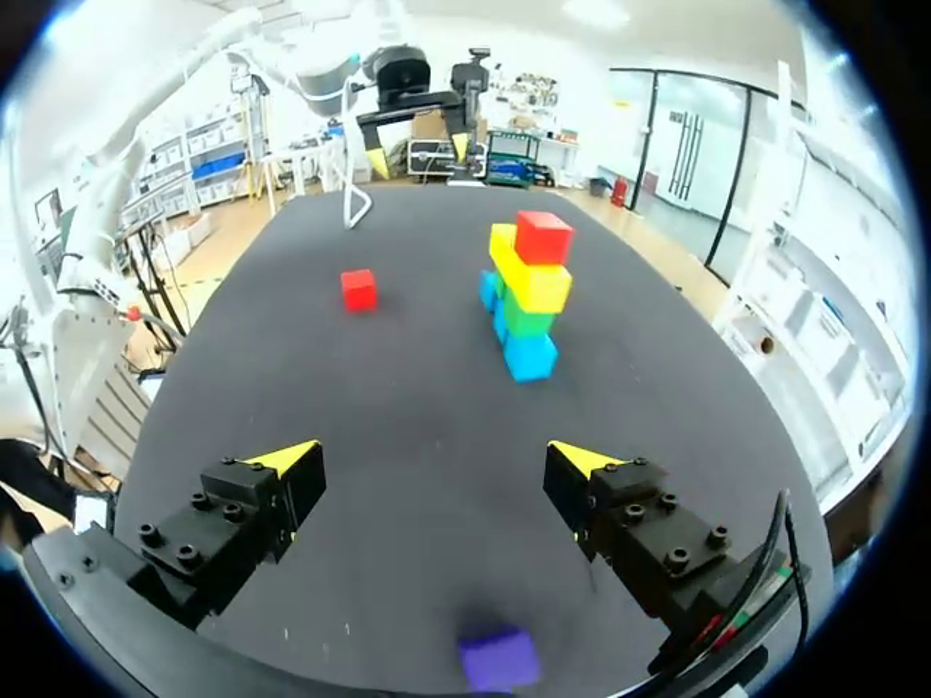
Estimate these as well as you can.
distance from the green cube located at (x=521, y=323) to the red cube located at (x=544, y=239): 6.5 cm.
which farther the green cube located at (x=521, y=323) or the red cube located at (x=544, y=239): The green cube.
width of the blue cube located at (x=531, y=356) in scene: 4.1 cm.
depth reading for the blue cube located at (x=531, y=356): 22.6 cm.
